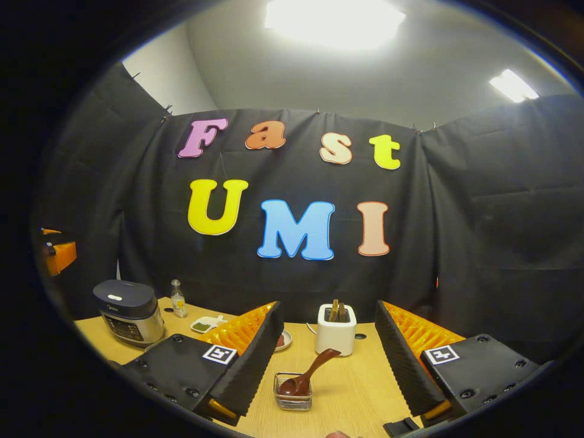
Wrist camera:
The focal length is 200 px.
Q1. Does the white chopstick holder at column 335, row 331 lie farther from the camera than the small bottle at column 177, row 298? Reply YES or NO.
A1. NO

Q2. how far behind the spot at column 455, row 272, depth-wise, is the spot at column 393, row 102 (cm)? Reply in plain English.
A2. Roughly 111.6 centimetres farther from the camera.

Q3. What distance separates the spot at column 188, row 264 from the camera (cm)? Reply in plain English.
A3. The camera is 87.8 centimetres from the spot at column 188, row 264.

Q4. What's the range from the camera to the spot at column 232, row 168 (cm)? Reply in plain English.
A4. Around 97.8 centimetres.

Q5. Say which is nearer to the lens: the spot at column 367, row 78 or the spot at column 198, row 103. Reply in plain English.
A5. That's the spot at column 367, row 78.

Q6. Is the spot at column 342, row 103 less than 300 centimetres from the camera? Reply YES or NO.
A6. YES

